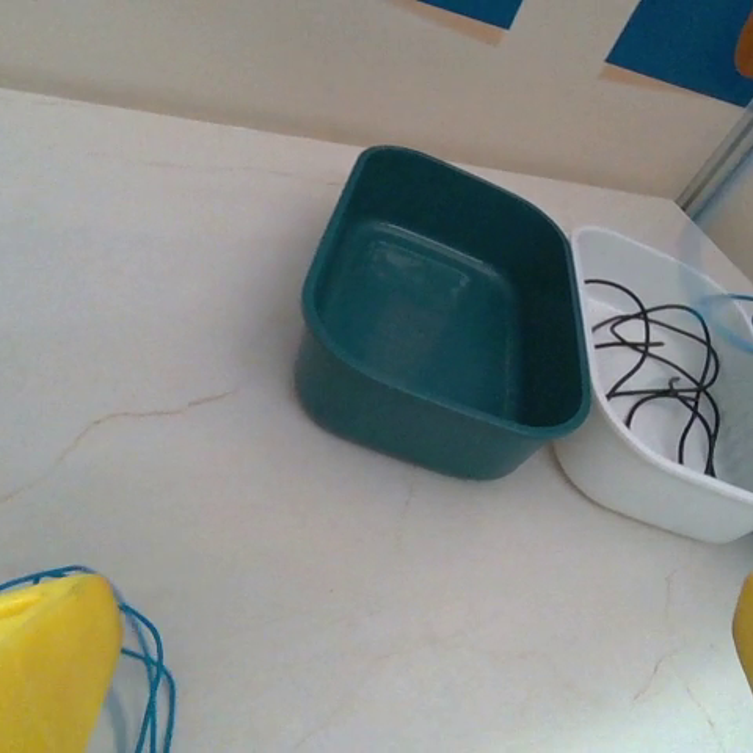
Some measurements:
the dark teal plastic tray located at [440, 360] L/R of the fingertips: Right.
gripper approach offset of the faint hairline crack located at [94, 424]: 18 cm.
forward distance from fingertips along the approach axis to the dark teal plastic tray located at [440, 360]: 30 cm.
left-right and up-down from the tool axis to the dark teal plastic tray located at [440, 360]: Right by 1 cm / down by 9 cm.
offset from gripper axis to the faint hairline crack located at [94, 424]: Left by 15 cm / down by 7 cm.
